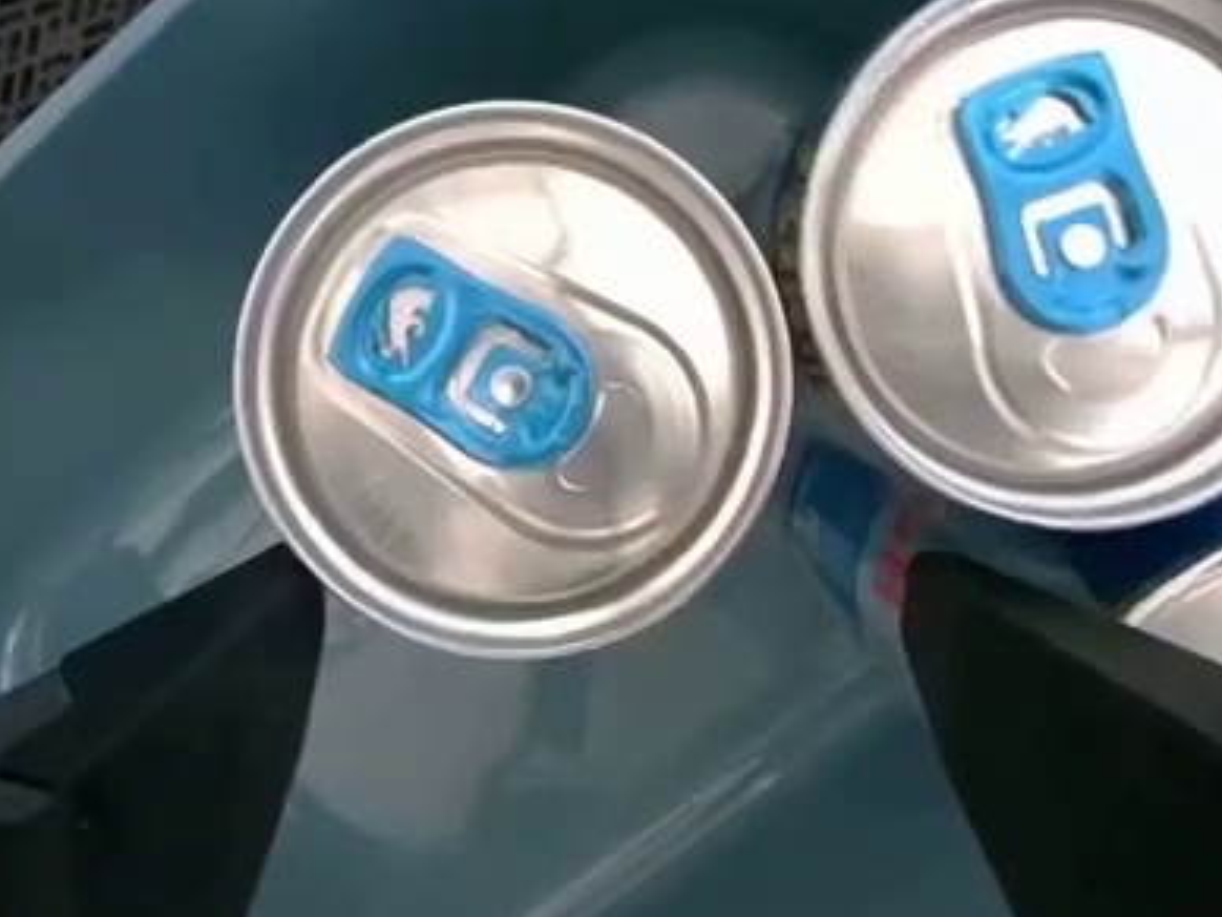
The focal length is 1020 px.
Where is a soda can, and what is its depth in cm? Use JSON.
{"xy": [511, 345], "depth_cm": 9.1}
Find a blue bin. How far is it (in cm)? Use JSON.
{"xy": [653, 808], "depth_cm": 24.3}
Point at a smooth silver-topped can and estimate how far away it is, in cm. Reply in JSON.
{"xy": [1094, 222], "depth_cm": 8.9}
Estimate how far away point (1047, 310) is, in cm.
8.8
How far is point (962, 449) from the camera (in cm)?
9.2
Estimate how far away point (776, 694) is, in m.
0.240
